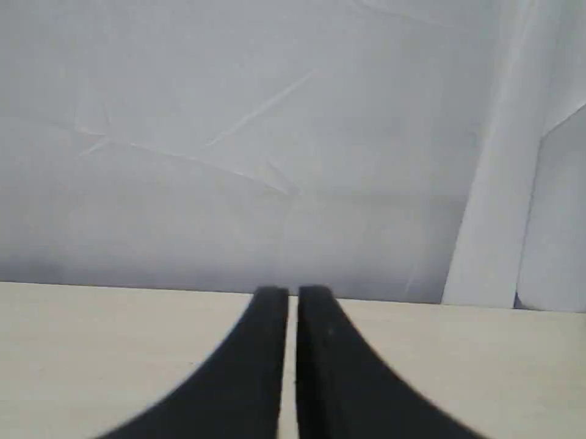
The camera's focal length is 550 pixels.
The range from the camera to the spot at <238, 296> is 68 centimetres.
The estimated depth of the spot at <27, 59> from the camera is 64 centimetres.
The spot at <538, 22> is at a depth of 58 centimetres.
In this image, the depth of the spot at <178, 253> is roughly 71 centimetres.
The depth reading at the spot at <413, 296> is 72 centimetres.
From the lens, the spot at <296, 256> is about 71 centimetres away.
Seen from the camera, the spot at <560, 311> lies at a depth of 68 centimetres.
